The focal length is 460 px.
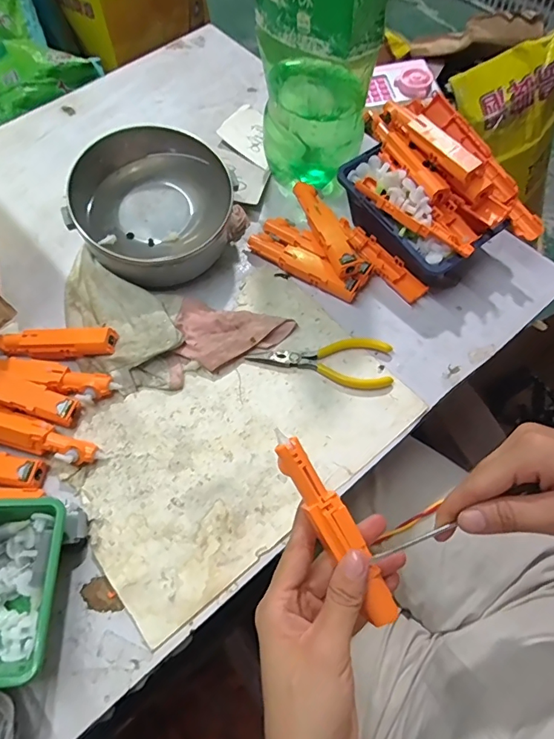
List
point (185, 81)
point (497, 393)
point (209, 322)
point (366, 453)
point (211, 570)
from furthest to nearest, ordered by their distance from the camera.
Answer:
point (497, 393) → point (185, 81) → point (209, 322) → point (366, 453) → point (211, 570)

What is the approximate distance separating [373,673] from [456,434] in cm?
52.5

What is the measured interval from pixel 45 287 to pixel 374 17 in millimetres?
365

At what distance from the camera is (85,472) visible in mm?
370

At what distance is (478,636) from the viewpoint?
381mm

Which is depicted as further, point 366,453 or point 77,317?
point 77,317

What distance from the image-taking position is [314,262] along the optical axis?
0.444 metres

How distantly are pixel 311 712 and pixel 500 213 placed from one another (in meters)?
0.402

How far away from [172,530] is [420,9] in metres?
1.897

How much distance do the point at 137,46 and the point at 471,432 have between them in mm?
1044

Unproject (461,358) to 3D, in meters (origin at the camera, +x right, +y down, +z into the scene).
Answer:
(0.166, -0.010, 0.415)

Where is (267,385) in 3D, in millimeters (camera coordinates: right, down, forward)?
(-8, 14, 406)

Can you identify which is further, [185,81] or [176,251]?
[185,81]

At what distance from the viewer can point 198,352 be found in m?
0.408

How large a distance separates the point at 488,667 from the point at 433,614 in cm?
8.2

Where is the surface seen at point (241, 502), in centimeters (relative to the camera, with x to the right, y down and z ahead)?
(-2.8, 10.3, 35.9)

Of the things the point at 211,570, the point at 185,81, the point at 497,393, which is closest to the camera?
the point at 211,570

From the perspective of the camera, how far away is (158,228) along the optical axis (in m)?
0.441

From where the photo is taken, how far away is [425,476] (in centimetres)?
48.0

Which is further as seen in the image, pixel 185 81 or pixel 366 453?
pixel 185 81

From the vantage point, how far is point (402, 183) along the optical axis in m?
0.419

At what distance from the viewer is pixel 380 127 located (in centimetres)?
44.2

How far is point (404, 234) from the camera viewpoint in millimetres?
422
